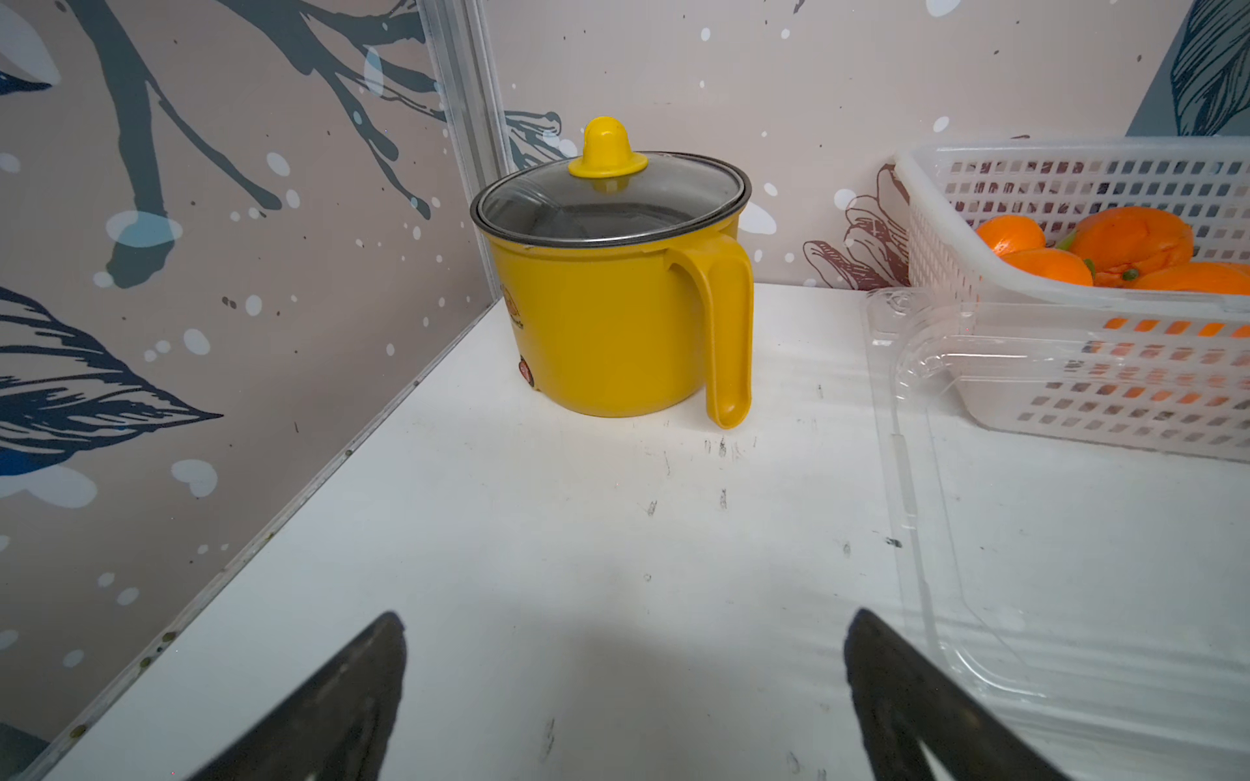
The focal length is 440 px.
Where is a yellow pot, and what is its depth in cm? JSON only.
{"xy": [631, 297], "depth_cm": 22.9}
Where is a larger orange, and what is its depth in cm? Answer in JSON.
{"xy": [1013, 234], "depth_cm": 32.3}
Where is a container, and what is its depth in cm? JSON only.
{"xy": [1139, 388], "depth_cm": 21.1}
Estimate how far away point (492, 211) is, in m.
0.253
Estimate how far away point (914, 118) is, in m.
0.366
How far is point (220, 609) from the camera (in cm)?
21.5
